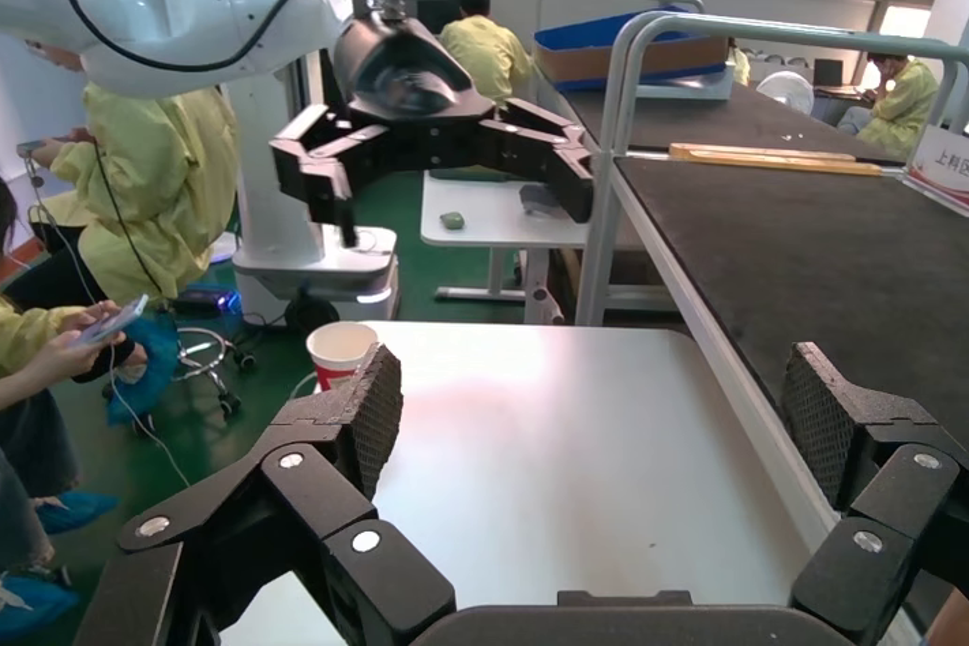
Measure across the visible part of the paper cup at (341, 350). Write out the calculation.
Actual size ≈ 7.9 cm
Endpoints: (313, 363), (376, 336)
Apparent size = √((376 − 313)² + (363 − 336)²) = 69 px
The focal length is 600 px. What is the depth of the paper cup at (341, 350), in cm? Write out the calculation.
Distance = focal length × actual size / apparent size = 600 × 7.9 / 69 = 68.7 cm
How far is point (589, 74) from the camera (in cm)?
163.0
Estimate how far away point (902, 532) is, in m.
0.083
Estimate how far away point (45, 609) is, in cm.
110.9
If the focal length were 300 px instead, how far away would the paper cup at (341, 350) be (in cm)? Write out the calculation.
Distance = focal length × actual size / apparent size = 300 × 7.9 / 69 = 34.3 cm
